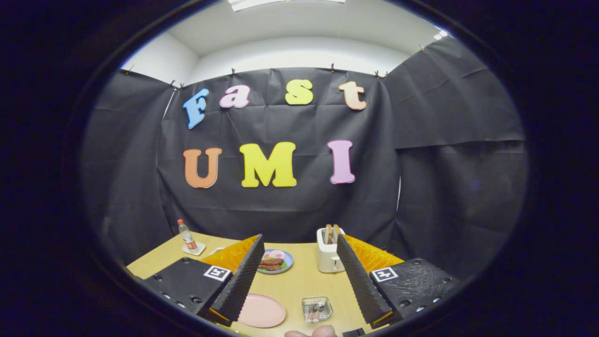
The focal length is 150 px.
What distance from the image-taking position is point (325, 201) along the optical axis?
2.974 ft

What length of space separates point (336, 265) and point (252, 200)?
0.648 m

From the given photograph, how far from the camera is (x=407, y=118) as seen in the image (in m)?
0.738

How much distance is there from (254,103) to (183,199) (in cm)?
95.6

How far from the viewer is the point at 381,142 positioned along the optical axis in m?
0.900

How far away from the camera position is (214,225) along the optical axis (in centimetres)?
84.1

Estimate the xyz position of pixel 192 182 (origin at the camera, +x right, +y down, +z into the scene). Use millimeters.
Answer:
(-789, 91, 845)

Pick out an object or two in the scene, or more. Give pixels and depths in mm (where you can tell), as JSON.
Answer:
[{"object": "small bottle", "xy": [187, 235], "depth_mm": 499}, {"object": "pink plate", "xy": [260, 310]}, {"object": "wooden table", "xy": [299, 281], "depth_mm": 434}, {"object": "small wire cutlery holder", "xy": [317, 308]}, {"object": "white toaster", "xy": [327, 252], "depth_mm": 460}]

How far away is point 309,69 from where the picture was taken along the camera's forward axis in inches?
38.87

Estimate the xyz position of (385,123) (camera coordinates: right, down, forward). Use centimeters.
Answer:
(57.5, -38.6, 90.2)

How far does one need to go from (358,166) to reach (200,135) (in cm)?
113.2

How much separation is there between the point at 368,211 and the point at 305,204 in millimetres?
417

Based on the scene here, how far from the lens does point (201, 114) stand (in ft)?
2.894

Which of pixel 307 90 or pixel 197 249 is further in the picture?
pixel 307 90

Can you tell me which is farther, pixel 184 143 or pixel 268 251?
pixel 184 143

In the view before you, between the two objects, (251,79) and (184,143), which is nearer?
(184,143)

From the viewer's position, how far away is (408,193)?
760 millimetres

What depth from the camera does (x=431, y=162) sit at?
1.892 ft
